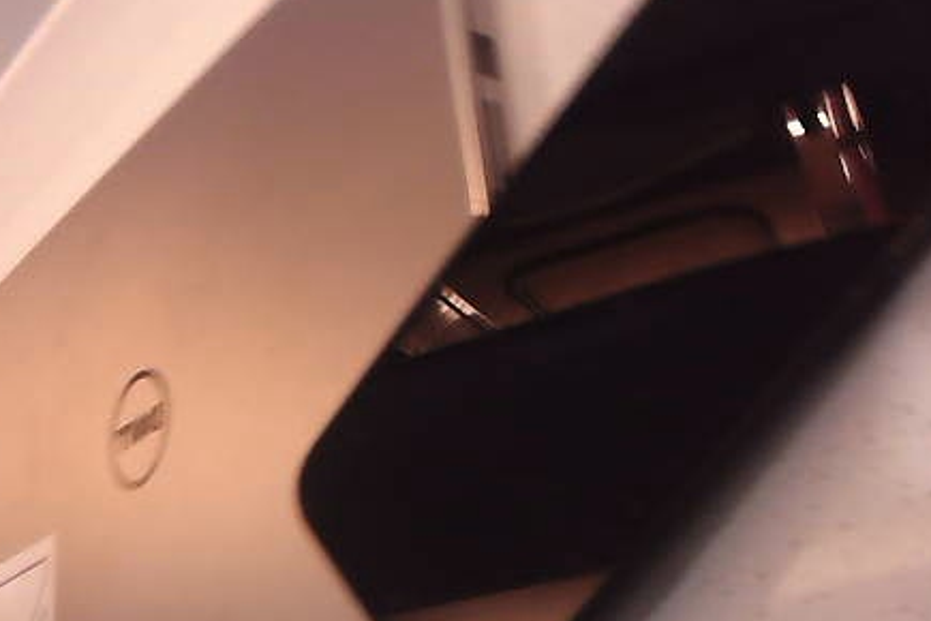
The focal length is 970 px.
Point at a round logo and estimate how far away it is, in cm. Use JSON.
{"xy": [140, 431], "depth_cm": 32.1}
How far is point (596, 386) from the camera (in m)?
0.196
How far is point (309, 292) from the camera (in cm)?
26.5
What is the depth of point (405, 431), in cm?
22.6
